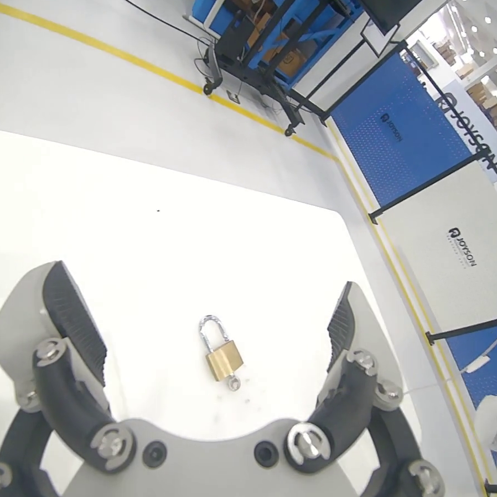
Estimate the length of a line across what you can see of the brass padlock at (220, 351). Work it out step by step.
Actual span ≈ 9.9 cm
Edge pixels: (205, 317), (237, 389)
Span in the image = √((237 - 205)² + (389 - 317)²) = 79 px
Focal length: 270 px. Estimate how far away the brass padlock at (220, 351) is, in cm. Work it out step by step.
Depth = focal length × actual span / span in the image = 270 × 9.9 / 79 = 33.8 cm
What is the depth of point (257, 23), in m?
2.220
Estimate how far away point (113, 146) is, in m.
1.222
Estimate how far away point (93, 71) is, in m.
1.317
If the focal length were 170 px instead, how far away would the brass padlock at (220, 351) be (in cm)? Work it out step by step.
Depth = focal length × actual span / span in the image = 170 × 9.9 / 79 = 21.3 cm
